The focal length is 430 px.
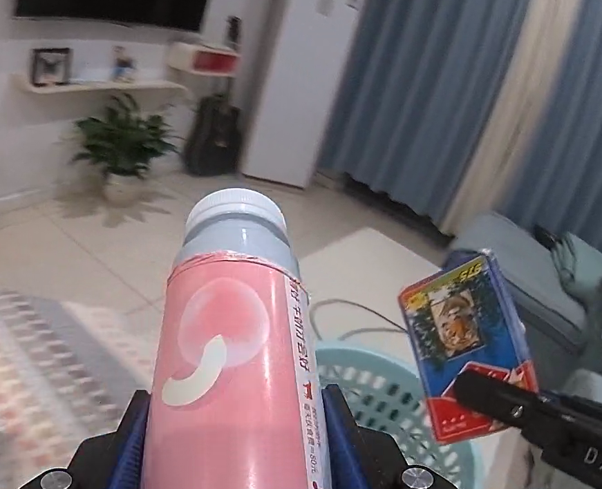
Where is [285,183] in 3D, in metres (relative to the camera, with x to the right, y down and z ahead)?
(-0.100, -0.406, 2.810)

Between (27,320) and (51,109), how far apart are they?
1.763 metres

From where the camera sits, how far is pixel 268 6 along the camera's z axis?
97.54 inches

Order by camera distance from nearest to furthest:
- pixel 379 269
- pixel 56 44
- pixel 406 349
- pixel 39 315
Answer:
pixel 39 315
pixel 406 349
pixel 379 269
pixel 56 44

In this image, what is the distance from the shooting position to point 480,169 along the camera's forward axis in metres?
2.486

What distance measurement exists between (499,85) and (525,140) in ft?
1.202

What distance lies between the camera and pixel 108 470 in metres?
0.071

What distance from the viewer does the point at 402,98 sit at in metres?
2.640

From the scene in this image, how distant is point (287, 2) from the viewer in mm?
2244

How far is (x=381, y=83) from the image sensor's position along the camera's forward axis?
2.700 metres

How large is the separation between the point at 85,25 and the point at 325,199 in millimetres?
1860

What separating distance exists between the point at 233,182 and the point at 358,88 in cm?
106.6

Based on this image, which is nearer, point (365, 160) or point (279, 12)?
point (279, 12)

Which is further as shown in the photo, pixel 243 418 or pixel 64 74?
pixel 64 74

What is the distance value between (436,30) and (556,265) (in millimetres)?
1579

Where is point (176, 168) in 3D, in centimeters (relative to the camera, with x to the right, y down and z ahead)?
(-75.4, -47.9, 252.6)

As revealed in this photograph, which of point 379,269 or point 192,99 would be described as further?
point 192,99

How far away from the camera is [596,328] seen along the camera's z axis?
4.301 feet

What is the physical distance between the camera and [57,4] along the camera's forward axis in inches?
52.06

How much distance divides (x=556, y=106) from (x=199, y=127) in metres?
2.193

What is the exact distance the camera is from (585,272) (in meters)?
1.610

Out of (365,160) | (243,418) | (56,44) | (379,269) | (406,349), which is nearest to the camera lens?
(243,418)

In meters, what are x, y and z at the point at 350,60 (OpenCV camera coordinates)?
(0.362, -1.239, 2.668)
